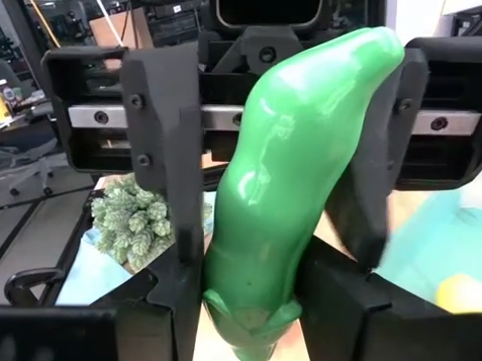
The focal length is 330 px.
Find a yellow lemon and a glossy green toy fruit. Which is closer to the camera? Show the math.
Yellow lemon: at (465, 296), depth ~ 27.9 cm
Glossy green toy fruit: at (307, 102), depth ~ 6.9 cm
Comparison: 6.9 < 27.9
Closer: glossy green toy fruit
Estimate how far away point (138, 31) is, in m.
1.019
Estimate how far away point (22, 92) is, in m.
2.027
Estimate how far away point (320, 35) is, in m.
0.149
